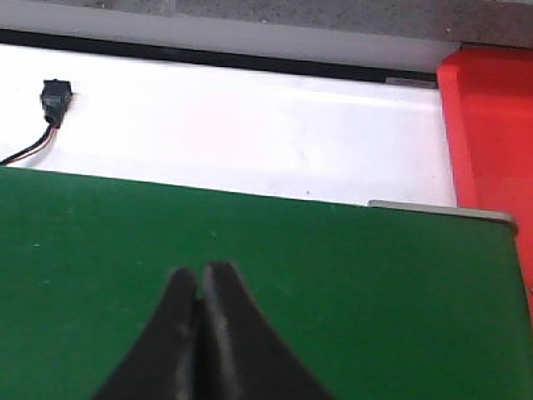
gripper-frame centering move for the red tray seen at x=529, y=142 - 24.0 centimetres to the right, 10.0 centimetres down.
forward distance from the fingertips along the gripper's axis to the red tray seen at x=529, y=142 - 35.4 centimetres.
